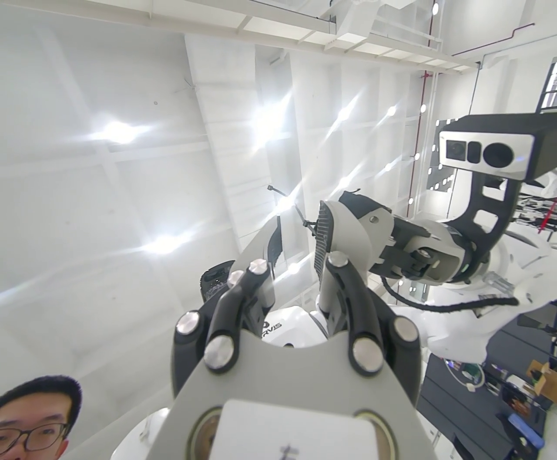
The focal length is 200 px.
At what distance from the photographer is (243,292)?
0.08m

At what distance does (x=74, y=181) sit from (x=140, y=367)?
7.922 feet

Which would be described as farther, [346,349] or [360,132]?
[360,132]

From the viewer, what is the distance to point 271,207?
2.99 m

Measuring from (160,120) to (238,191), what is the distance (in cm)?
107.9

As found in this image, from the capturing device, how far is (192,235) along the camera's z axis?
2.49m

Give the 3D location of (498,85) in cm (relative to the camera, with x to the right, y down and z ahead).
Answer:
(395.3, -251.8, 375.3)

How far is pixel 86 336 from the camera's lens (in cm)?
208.9

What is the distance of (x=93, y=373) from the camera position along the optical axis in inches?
86.28

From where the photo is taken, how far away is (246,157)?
2.46 metres

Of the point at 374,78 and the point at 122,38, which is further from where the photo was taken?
the point at 374,78

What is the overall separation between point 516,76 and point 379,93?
255.5cm

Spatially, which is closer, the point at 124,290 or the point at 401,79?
the point at 124,290

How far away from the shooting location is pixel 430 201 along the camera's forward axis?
6072mm

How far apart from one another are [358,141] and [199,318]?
420.9 centimetres

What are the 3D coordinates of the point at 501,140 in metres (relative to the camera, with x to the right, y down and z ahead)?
(0.155, -0.055, 0.145)

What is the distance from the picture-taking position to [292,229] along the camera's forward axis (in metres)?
3.70
